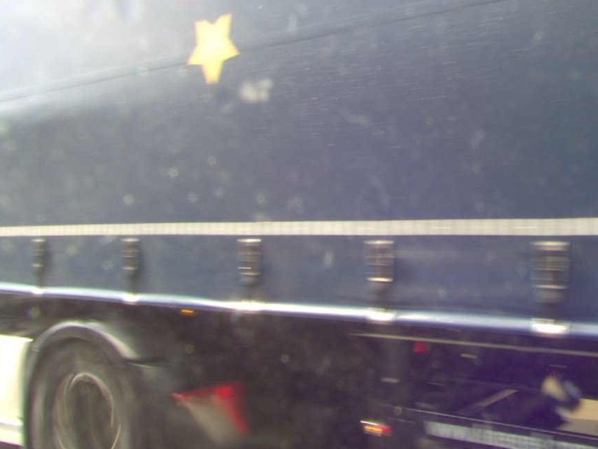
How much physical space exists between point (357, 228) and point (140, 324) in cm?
264

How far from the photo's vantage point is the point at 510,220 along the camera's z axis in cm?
203

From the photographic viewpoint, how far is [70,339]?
3.98m

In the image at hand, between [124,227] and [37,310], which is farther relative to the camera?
[37,310]

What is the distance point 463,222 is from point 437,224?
11 cm

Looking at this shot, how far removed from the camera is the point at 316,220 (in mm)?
2603

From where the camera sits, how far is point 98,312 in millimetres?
4758

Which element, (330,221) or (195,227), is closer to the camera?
(330,221)

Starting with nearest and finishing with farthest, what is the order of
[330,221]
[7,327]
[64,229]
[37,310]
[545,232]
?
[545,232]
[330,221]
[64,229]
[7,327]
[37,310]

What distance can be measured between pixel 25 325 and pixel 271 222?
7.29 feet

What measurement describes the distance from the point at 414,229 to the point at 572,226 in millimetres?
557

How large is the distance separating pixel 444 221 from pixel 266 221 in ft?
2.80

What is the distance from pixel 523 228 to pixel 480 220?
16cm

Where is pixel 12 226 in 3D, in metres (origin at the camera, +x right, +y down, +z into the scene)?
(-1.56, 0.01, 4.15)

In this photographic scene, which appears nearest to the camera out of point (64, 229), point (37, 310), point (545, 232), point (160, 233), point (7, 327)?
point (545, 232)

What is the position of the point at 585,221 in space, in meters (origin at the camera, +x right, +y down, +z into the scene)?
(0.83, -0.01, 1.88)

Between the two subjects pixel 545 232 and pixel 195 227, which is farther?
pixel 195 227

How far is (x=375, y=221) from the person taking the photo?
7.96 feet

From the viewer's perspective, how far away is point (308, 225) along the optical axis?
102 inches

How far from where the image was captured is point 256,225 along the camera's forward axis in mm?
2848

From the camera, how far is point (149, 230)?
3.37 m

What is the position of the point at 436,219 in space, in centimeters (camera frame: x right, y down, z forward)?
(47, -2, 228)

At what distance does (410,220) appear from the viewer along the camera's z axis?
7.59 ft
